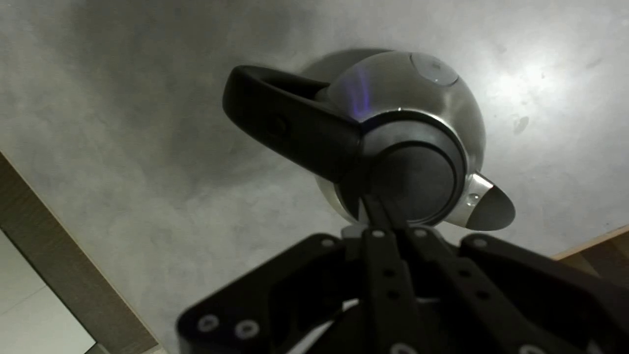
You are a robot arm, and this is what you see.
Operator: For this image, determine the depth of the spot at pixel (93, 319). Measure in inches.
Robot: 79.7 in
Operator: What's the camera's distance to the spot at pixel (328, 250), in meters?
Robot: 0.116 m
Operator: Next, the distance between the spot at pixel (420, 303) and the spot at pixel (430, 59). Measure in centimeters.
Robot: 23.5 cm
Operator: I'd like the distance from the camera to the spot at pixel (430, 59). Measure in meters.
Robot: 0.283 m
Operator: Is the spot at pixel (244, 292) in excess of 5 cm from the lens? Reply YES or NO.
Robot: YES
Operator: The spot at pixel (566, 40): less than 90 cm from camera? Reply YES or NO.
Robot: YES
